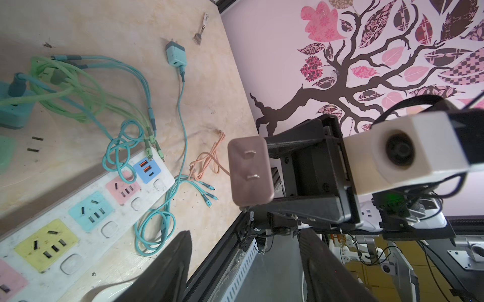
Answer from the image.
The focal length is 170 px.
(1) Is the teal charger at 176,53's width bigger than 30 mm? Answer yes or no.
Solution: yes
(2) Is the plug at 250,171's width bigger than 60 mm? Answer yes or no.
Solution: no
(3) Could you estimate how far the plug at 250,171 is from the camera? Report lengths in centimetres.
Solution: Looks like 10.6 cm.
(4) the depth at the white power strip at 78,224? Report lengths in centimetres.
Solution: That's 19.6 cm.
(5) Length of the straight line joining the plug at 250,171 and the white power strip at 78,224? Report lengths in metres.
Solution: Roughly 0.228 m in a straight line.
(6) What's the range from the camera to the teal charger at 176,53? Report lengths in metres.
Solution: Roughly 0.400 m from the viewpoint.
